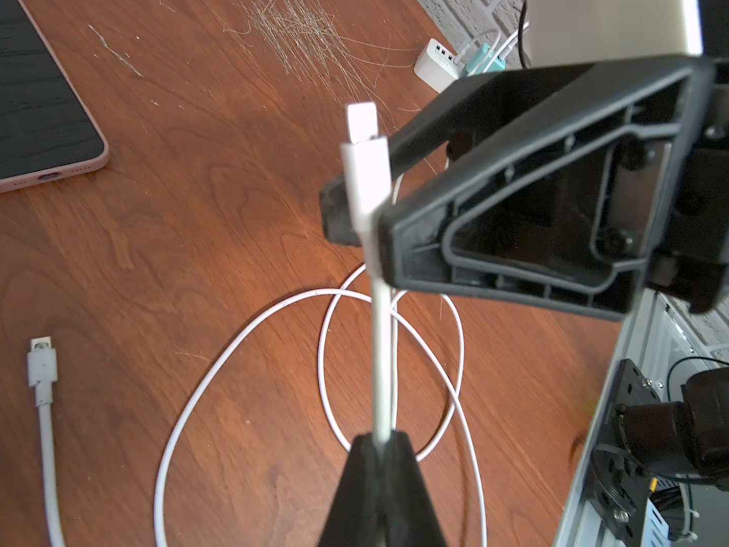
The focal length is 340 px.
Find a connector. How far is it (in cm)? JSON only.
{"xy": [41, 358], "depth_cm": 17.9}
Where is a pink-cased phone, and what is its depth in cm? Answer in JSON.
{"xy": [65, 168], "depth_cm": 21.7}
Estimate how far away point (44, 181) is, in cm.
21.5
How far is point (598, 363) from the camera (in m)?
0.426
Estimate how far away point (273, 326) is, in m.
0.248
